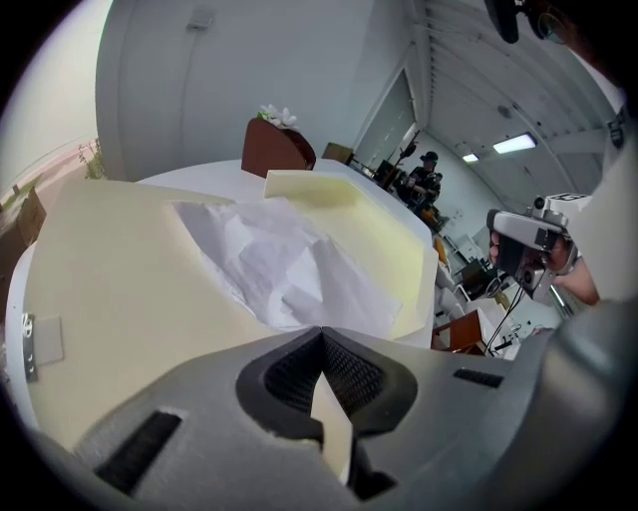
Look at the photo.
> Work out how far pixel 452,242 is from the camera's viewpoint.
a) 9587 mm b) 5808 mm c) 3519 mm
c
> distance camera pixel 229,310
a) 90 mm b) 134 mm
b
> Say the depth of pixel 453,286.
a) 1074 mm b) 1748 mm
b
